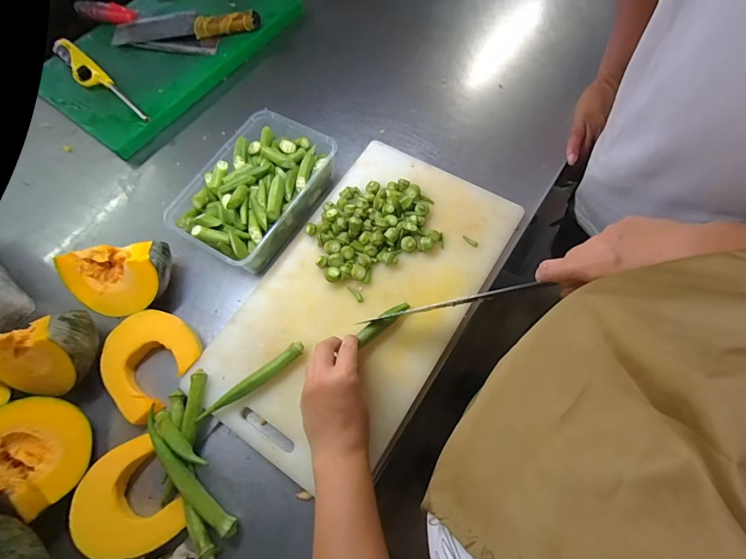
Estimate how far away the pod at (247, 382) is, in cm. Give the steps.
Edge pixels: (196, 420), (301, 343)
Real span ≈ 15.1 cm
Span in the image = √((301 - 196)² + (420 - 343)²) = 130 px
Focal length ≈ 380 px
Distance from the camera = focal length × real span / span in the image = 380 × 15.1 / 130 = 44.1 cm
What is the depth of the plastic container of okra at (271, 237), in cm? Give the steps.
Edge pixels: (310, 127), (204, 250)
Real span ≈ 22.8 cm
Span in the image = √((310 - 204)² + (250 - 127)²) = 162 px
Distance from the camera = focal length × real span / span in the image = 380 × 22.8 / 162 = 53.5 cm
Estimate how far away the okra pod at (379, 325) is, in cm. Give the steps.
Edge pixels: (358, 346), (408, 305)
Real span ≈ 7.9 cm
Span in the image = √((408 - 358)² + (346 - 305)²) = 65 px
Distance from the camera = focal length × real span / span in the image = 380 × 7.9 / 65 = 46.2 cm
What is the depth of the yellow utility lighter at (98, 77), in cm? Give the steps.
Edge pixels: (58, 39), (146, 122)
Real span ≈ 20.7 cm
Span in the image = √((146 - 58)² + (122 - 39)²) = 121 px
Distance from the camera = focal length × real span / span in the image = 380 × 20.7 / 121 = 65.0 cm
